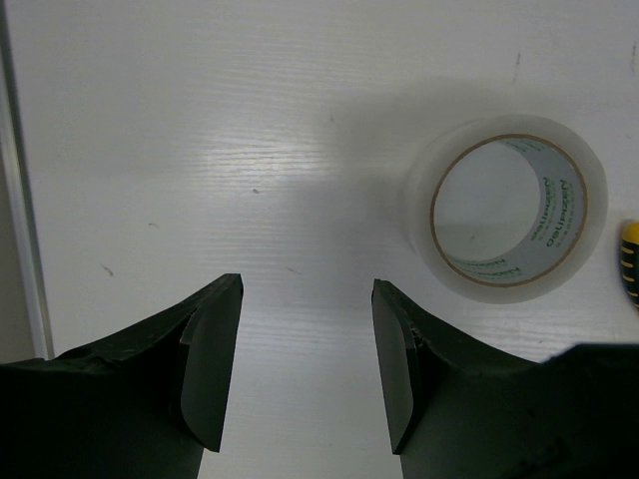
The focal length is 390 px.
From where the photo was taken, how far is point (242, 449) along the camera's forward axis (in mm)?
293

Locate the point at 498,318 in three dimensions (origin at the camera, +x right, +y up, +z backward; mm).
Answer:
(119, -50, -259)

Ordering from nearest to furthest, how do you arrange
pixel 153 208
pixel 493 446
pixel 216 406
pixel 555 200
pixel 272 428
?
pixel 493 446 → pixel 216 406 → pixel 555 200 → pixel 153 208 → pixel 272 428

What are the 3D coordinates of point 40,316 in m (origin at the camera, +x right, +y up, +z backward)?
(-0.201, -0.053, -0.279)

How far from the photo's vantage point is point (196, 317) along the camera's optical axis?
0.323 ft

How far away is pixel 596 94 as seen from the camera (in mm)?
226

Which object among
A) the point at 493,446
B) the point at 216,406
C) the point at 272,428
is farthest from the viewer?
the point at 272,428

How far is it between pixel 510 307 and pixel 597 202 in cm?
8.9

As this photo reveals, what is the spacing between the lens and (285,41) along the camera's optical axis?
229mm

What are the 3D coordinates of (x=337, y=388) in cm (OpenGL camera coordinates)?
(1.3, -10.3, -27.7)

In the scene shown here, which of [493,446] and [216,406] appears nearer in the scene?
[493,446]

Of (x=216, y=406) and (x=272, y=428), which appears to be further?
(x=272, y=428)

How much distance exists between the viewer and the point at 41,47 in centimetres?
23.8

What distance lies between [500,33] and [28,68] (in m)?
0.285

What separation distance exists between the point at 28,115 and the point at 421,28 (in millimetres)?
249

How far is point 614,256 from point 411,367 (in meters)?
0.236

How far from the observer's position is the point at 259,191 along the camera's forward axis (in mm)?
250

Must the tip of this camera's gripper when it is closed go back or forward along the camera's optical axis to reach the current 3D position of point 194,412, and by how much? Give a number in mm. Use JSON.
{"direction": "back", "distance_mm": 53}

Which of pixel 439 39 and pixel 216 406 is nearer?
pixel 216 406

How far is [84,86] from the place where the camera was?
0.242 m

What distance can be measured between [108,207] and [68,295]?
0.073m

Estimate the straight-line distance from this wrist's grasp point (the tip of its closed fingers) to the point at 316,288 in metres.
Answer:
0.113

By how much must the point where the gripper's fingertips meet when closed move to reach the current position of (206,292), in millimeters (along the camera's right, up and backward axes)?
(-29, 1, 29)

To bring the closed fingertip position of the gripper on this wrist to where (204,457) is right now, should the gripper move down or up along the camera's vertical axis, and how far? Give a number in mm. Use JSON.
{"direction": "down", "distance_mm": 41}

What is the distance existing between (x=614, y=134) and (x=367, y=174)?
0.148m

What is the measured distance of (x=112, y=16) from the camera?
0.760 ft

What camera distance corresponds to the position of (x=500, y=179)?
9.44 inches
